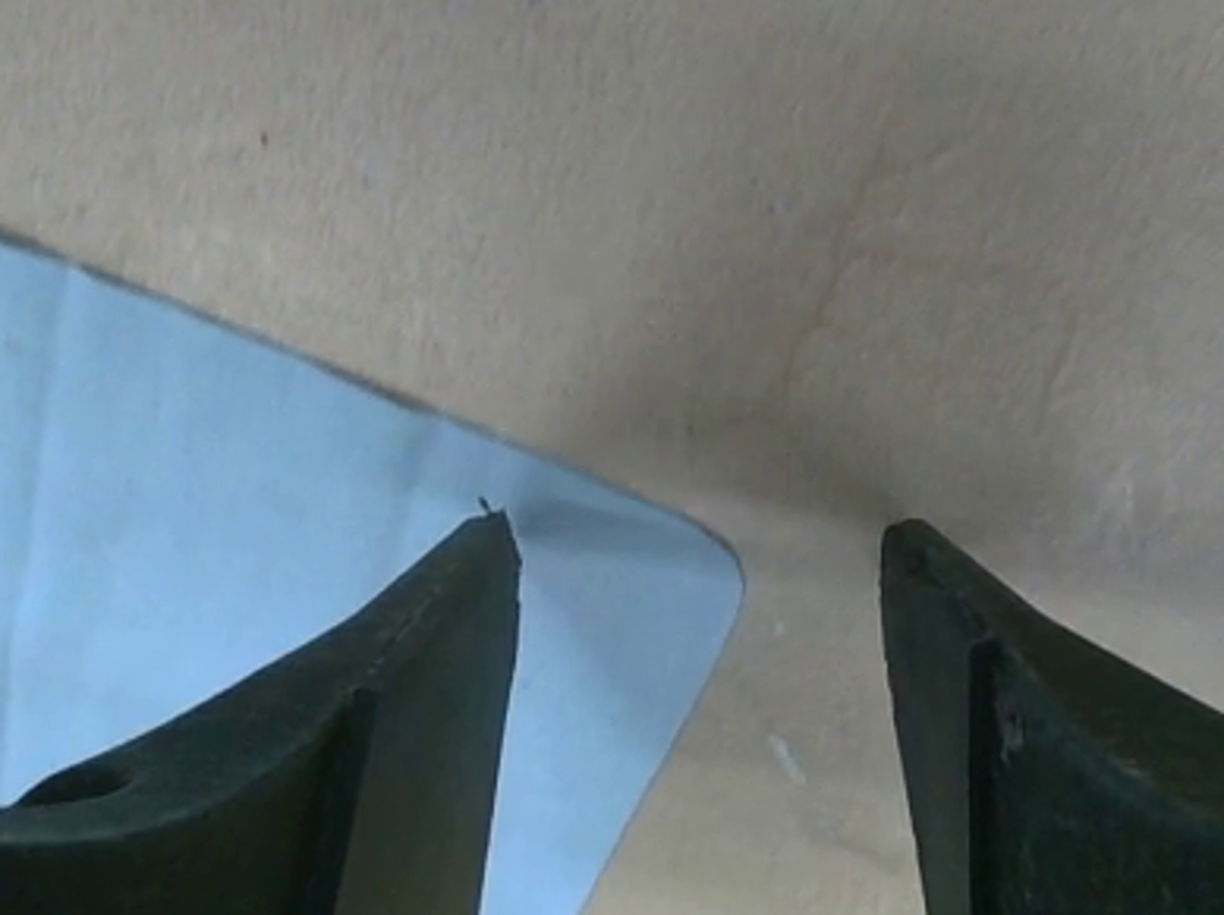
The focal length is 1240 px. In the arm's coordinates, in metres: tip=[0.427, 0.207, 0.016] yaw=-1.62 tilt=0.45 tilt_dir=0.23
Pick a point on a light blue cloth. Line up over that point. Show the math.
Light blue cloth: at (26, 507)
Going straight down, the gripper lands at: (690, 525)
Offset right in the picture ≈ -0.092 m
Offset up in the picture ≈ -0.004 m
Picture right, in the arm's axes = (cos(yaw), sin(yaw)) = (cos(-1.62), sin(-1.62)) = (-0.049, -0.999)
Picture up, in the arm's axes = (-sin(yaw), cos(yaw)) = (0.999, -0.049)
Move = offset right · picture right + offset up · picture up = -0.092 · (-0.049, -0.999) + (-0.004) · (0.999, -0.049) = (0.001, 0.092) m
Goal = tip + move = (0.427, 0.207) + (0.001, 0.092) = (0.428, 0.299) m
Distance to move = √(0.001² + 0.092²) = 0.092 m
Lined up already (within 0.02 m)? 0.092 ≥ 0.02, so no
